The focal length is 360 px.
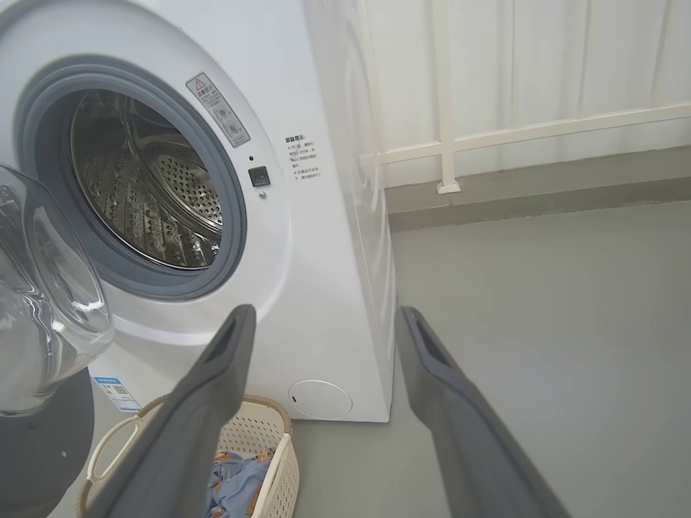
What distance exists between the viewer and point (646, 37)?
0.890 metres

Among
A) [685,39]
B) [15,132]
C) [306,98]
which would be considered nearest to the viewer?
[306,98]

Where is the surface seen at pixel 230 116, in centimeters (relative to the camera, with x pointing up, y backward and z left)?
(14.7, -35.4, 11.9)

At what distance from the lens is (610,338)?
66.6 centimetres

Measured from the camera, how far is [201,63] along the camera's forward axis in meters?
0.329

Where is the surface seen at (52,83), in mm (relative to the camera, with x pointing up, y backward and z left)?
(199, -361, 331)

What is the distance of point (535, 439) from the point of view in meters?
0.532

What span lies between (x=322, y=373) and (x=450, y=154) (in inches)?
31.24

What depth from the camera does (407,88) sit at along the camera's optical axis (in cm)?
100.8

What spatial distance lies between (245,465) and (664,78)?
49.92 inches

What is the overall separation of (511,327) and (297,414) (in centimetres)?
45.0

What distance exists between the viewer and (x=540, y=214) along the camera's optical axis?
41.39 inches

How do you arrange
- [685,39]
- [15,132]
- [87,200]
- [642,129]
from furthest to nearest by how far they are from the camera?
[642,129]
[685,39]
[87,200]
[15,132]

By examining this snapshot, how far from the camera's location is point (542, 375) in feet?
2.049

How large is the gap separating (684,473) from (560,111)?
89.6 centimetres

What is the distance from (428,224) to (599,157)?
562 mm

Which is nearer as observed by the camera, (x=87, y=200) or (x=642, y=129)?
(x=87, y=200)

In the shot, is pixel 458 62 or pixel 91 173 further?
pixel 458 62

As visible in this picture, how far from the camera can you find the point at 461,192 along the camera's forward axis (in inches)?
43.62

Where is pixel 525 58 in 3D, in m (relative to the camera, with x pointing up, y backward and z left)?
(0.527, -0.957, -0.470)

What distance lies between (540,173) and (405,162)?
0.401 meters

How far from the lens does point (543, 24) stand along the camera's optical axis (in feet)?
2.986

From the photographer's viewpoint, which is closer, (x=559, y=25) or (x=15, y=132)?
(x=15, y=132)
